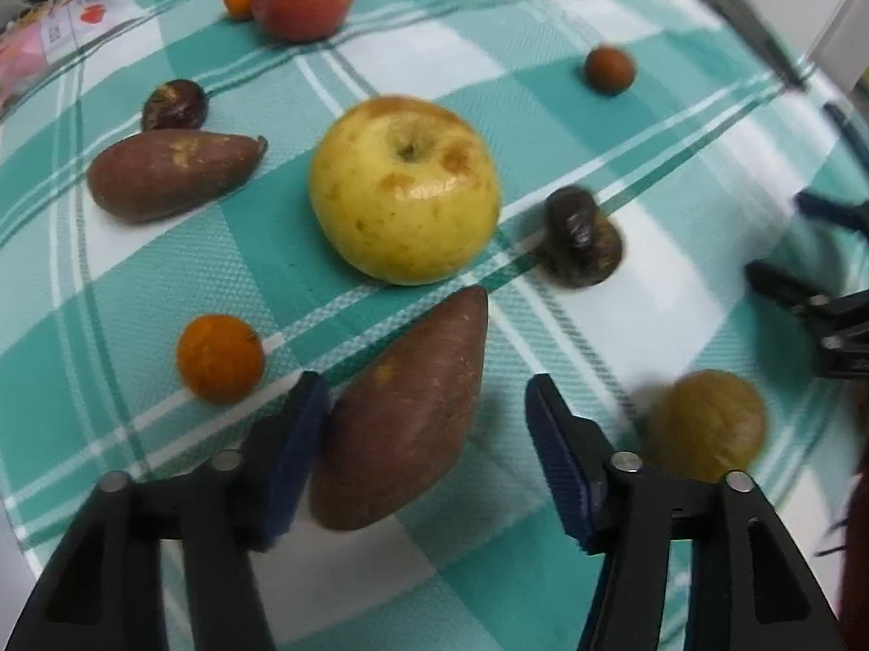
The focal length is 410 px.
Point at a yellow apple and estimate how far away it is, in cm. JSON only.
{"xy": [405, 188], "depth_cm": 11.7}
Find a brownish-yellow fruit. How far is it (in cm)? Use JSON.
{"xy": [706, 424], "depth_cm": 10.1}
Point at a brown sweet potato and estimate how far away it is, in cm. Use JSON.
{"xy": [405, 414], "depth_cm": 9.9}
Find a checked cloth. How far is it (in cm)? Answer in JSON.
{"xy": [497, 56], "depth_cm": 21.9}
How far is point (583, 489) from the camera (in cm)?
6.6
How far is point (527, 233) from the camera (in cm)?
16.8
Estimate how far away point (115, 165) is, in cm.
13.5
